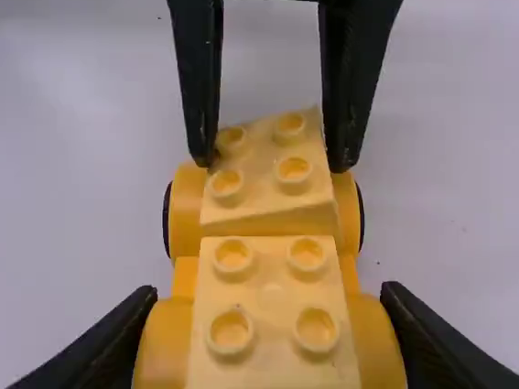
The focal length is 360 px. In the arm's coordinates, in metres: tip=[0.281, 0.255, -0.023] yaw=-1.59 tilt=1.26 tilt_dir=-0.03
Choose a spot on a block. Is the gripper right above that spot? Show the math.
Block: pixel (270, 305)
Where the gripper would land: (273, 305)
Offset right in the image ≈ -0.002 m
Offset up in the image ≈ -0.011 m
Image right, in the arm's axes = (cos(yaw), sin(yaw)) = (cos(-1.59), sin(-1.59)) = (-0.019, -1.000)
Image up, in the arm's axes = (-sin(yaw), cos(yaw)) = (1.000, -0.019)
Move = offset right × image right + offset up × image up = -0.002 × (-0.019, -1.000) + (-0.011) × (1.000, -0.019) = (-0.011, 0.002) m
Goal = tip + move = (0.281, 0.255) + (-0.011, 0.002) = (0.270, 0.257) m
Distance to move = √((-0.011)² + 0.002²) = 0.011 m
Lined up (within 0.02 m)? 0.011 < 0.02, so yes
